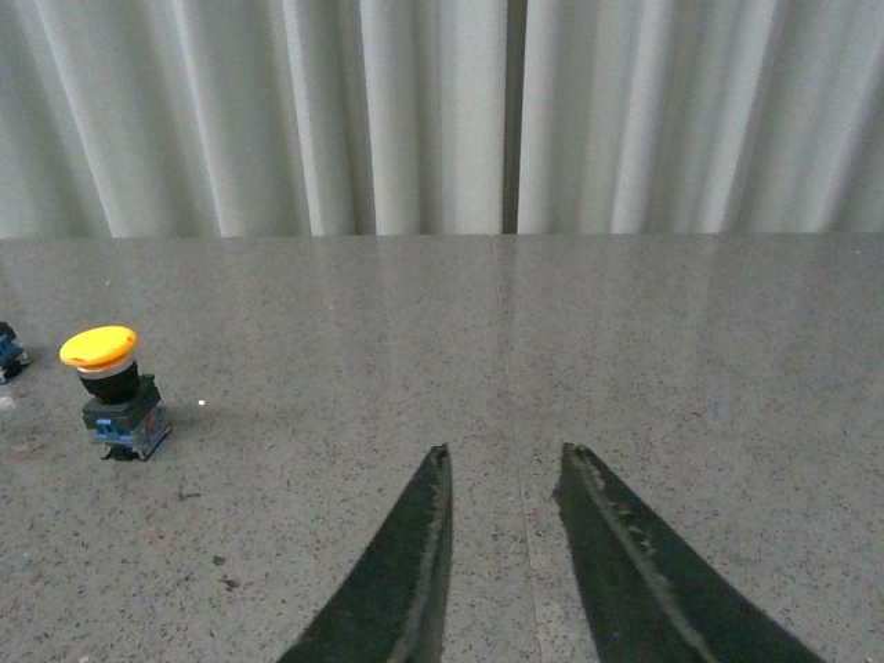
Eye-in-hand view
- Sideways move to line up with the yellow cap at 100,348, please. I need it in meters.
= 0.199 to the left
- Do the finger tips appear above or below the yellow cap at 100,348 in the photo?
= below
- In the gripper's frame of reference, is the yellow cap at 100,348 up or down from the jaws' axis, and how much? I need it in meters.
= 0.087 down
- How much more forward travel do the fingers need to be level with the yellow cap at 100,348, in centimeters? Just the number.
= 18.3
